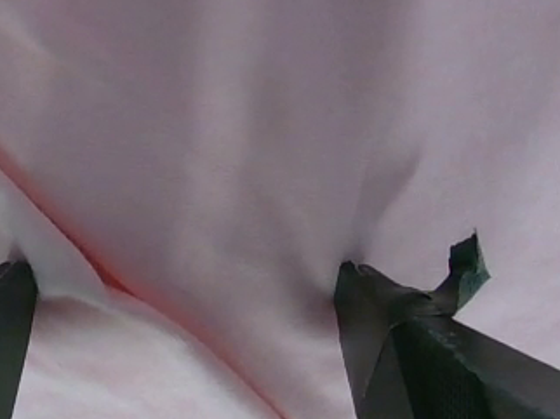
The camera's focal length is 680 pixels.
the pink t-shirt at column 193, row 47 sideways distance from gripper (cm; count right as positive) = +0.3
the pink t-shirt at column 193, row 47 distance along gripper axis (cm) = 1.9
